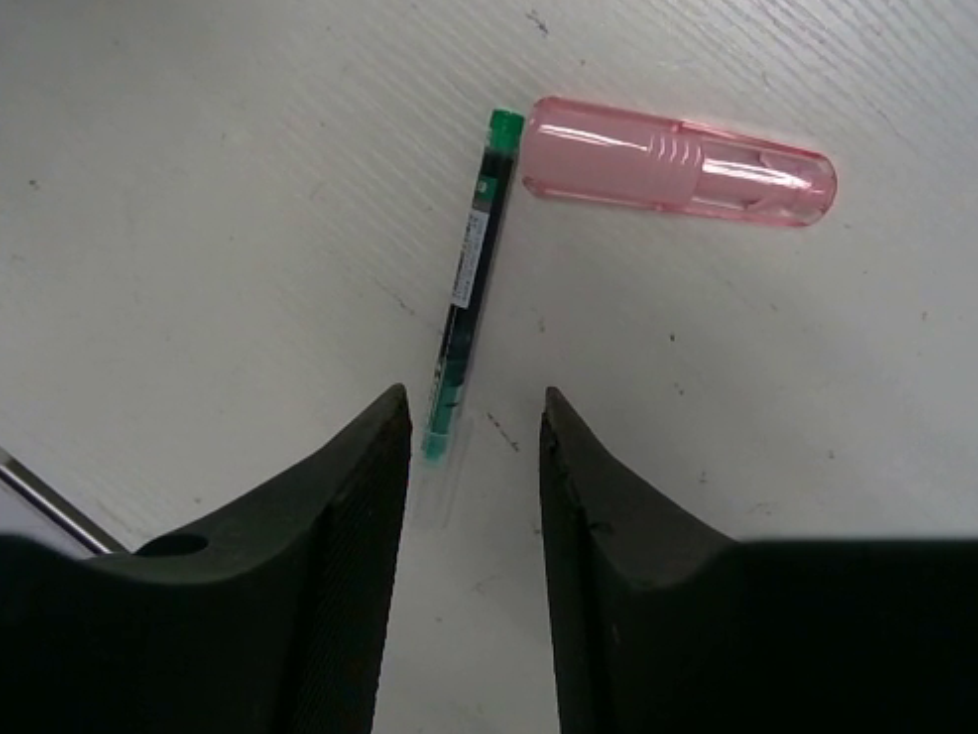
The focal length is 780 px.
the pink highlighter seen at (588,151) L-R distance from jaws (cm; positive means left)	-3
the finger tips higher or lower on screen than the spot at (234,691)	higher
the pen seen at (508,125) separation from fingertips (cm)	10
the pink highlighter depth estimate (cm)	21
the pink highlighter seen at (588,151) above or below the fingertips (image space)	above
